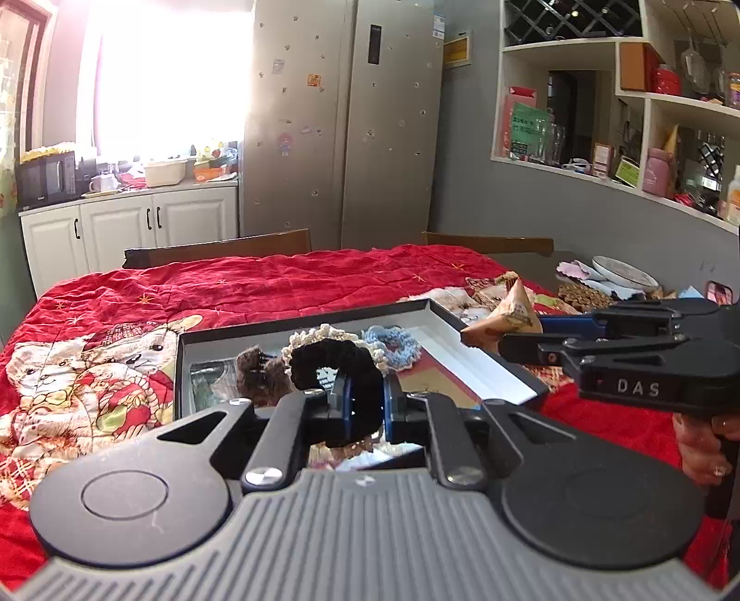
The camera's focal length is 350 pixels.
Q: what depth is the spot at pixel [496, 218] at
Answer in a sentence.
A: The range from the camera to the spot at pixel [496, 218] is 4.5ft.
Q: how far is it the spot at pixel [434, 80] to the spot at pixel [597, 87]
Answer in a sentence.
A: Going straight from the spot at pixel [434, 80] to the spot at pixel [597, 87] covers 4.1ft.
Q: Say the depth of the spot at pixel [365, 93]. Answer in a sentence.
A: The range from the camera to the spot at pixel [365, 93] is 4.4ft.
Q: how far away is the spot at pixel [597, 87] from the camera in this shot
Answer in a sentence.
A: The spot at pixel [597, 87] has a depth from the camera of 5.2ft.
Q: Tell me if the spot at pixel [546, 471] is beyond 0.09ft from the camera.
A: Yes.
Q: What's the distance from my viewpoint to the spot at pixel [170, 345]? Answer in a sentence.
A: The range from the camera to the spot at pixel [170, 345] is 1.2ft.
